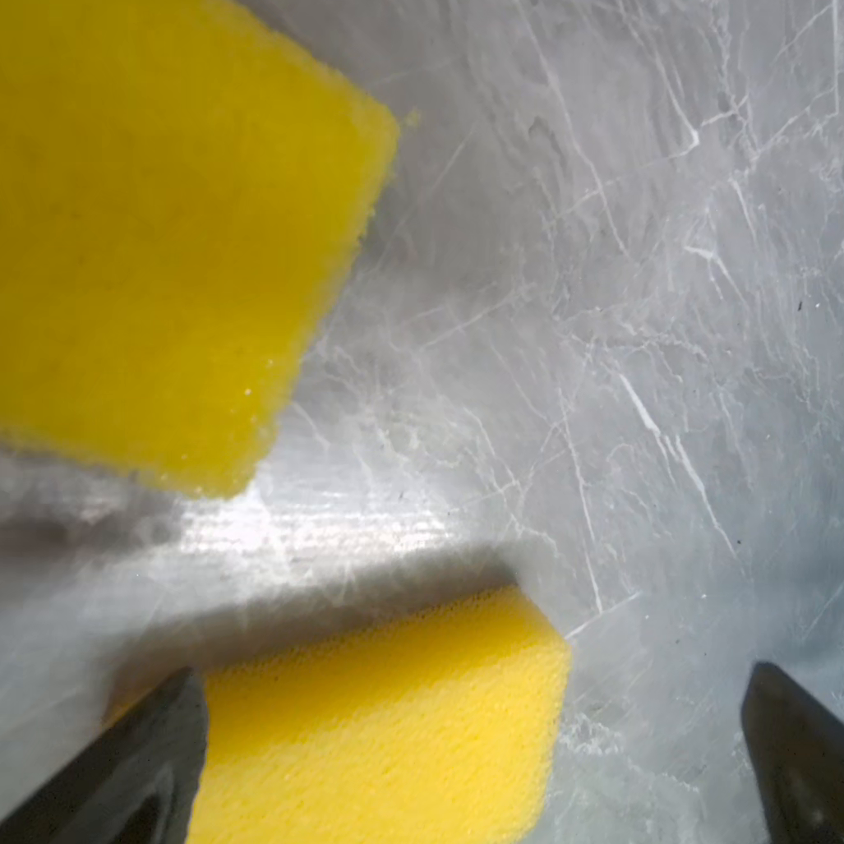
If horizontal pixel positions are counted from the image's left edge, is the yellow smooth sponge at column 44, row 184's value larger or smaller than the gripper's?
Answer: smaller
If this photo were printed across a two-page spread, which page would the yellow smooth sponge at column 44, row 184 be on, left or right?
Answer: left
If the camera moved only as far as the smooth pale sponge at column 378, row 749 is away, would it still fall short of the yellow smooth sponge at column 44, row 184?
Answer: no
